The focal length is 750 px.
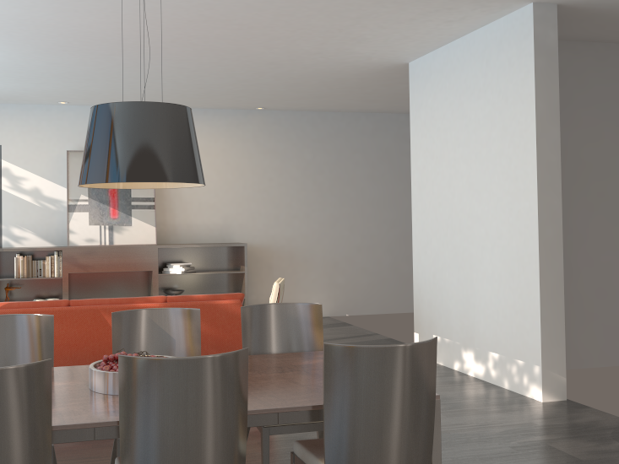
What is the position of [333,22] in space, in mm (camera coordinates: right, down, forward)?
(202, -1799, 6385)

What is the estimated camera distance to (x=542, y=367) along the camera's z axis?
236 inches

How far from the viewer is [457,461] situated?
4.54 metres

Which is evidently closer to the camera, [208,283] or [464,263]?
[464,263]

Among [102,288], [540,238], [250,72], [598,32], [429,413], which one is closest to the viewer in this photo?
[429,413]

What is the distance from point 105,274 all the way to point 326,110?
163 inches

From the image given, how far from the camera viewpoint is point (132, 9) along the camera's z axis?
19.1 ft

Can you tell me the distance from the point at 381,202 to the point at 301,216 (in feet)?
4.37

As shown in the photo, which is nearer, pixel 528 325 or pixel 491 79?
pixel 528 325

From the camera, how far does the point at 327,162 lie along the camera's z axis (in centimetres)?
1152

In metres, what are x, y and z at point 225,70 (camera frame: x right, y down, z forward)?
(-0.93, -1.80, 8.25)

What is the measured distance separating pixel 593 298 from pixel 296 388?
4986 millimetres

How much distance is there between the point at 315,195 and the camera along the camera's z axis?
1146 cm

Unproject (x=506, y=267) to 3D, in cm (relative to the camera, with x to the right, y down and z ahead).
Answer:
(165, 30, 643)

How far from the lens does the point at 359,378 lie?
2.81 m

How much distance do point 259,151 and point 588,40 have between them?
522 centimetres

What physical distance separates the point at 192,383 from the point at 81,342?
11.6 feet

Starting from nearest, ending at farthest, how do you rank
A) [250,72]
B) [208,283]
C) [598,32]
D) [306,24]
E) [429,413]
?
1. [429,413]
2. [306,24]
3. [598,32]
4. [250,72]
5. [208,283]

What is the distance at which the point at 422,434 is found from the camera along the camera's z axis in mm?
2944

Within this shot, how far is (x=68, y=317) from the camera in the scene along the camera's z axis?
18.8 ft

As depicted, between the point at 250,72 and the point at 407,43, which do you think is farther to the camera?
the point at 250,72

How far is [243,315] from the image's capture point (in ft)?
13.6

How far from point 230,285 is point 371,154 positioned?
3035 mm
